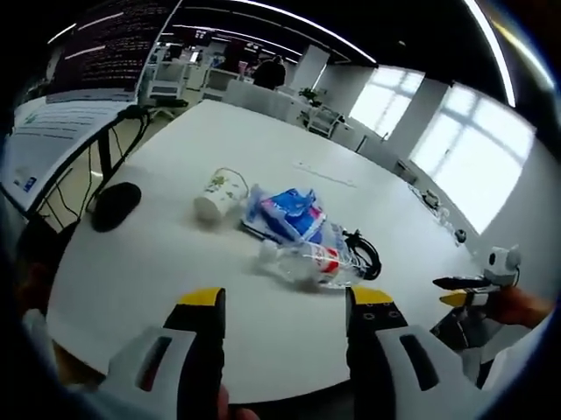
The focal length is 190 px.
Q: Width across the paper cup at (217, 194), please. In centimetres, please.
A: About 5.3 centimetres.
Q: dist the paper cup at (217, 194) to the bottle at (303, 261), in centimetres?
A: About 15.5 centimetres.
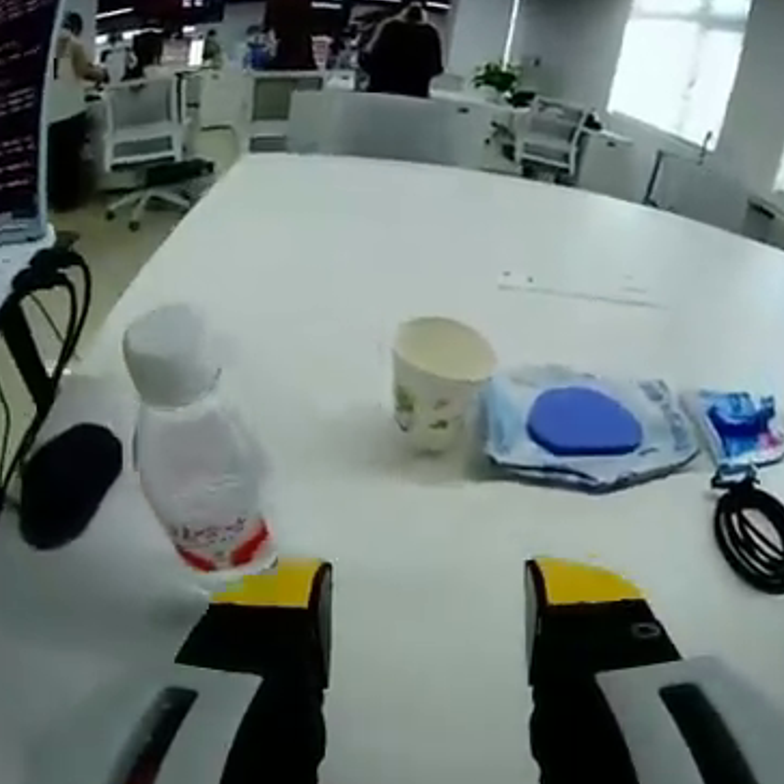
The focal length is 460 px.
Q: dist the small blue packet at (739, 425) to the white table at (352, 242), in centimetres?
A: About 53.2 centimetres.
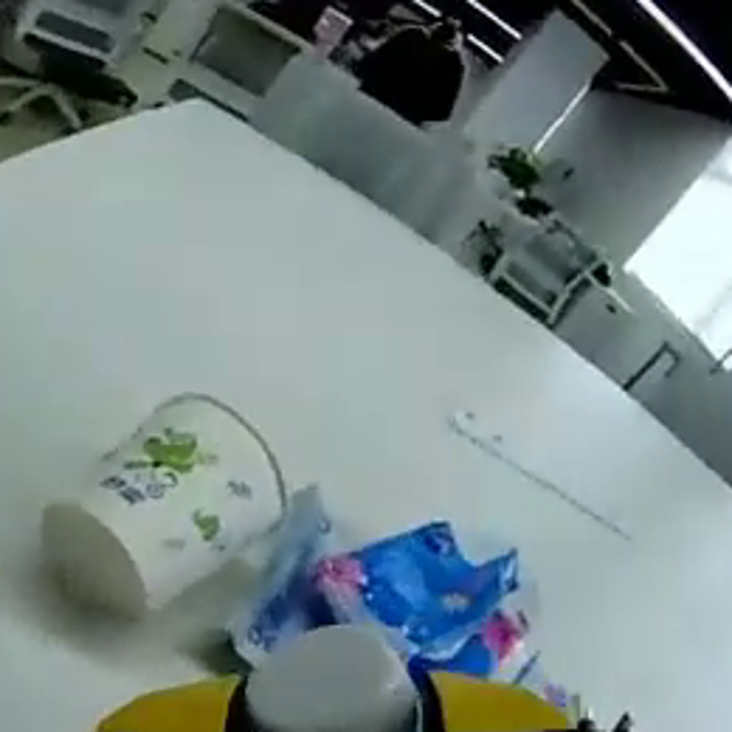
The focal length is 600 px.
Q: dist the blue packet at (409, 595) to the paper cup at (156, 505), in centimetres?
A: About 14.1 centimetres.
